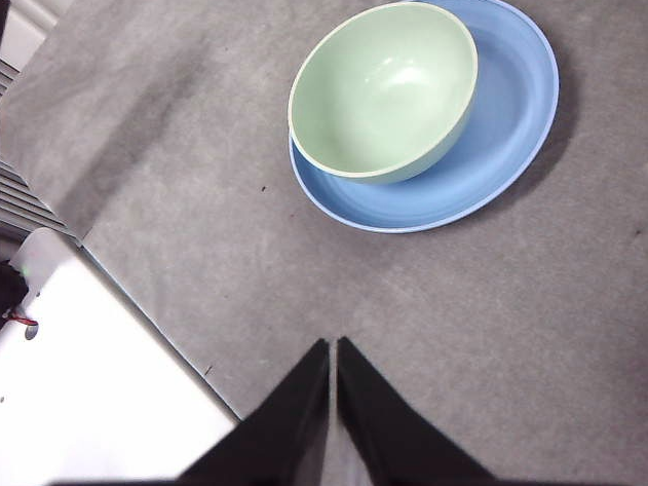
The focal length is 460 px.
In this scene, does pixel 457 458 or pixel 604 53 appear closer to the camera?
pixel 457 458

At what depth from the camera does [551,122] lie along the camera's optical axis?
29.5cm

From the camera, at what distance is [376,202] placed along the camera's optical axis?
35.5 cm

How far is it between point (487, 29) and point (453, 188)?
0.132 meters

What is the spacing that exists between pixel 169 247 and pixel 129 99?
0.700 ft

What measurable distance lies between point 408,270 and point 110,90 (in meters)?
0.439

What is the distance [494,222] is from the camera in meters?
0.314

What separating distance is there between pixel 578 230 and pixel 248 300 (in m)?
0.246

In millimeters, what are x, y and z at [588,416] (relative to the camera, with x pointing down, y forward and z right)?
(97, 257, 148)

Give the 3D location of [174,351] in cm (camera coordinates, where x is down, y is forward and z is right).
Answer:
(9.2, 39.6, -12.7)

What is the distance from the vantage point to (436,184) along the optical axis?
13.39 inches

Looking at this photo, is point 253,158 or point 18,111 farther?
point 18,111

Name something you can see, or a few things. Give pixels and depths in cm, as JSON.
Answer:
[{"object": "blue plate", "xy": [507, 132], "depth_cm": 32.7}, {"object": "white base plate", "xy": [87, 409], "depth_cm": 41.4}, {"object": "green bowl", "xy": [384, 89], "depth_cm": 37.9}]

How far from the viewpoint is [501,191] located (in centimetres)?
30.1

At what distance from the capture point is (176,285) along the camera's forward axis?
418 millimetres

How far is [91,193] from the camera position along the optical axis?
1.679 feet

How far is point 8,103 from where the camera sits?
2.162ft
